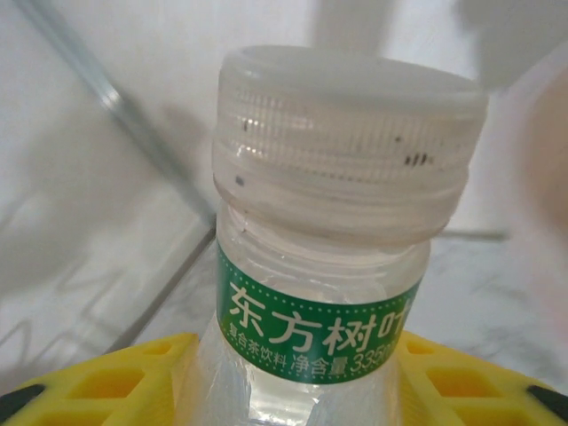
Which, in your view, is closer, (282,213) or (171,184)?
(282,213)

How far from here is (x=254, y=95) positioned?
0.065 metres

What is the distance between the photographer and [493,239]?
47.2 cm

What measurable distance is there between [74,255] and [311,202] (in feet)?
2.475

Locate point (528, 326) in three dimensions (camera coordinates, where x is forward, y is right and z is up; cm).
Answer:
(37.6, 26.6, -12.0)

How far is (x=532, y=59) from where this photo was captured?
0.990 ft

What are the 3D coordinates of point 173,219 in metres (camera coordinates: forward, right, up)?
(0.843, -0.266, -0.009)

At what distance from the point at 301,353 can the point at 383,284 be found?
2.2 cm

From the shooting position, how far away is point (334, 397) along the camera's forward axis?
0.254 ft

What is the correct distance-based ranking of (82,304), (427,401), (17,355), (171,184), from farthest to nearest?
(171,184), (82,304), (17,355), (427,401)

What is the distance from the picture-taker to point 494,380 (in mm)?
65

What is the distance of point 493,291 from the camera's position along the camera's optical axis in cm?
42.1

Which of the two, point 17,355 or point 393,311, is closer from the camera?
point 393,311

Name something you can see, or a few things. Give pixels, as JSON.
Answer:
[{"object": "clear bottle", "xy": [342, 177]}, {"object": "green neck band", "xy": [311, 331]}]

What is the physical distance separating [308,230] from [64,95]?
2.507 feet

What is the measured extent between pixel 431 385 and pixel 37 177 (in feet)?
2.469

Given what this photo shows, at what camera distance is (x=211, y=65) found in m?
0.503

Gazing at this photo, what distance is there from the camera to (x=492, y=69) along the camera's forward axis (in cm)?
32.3
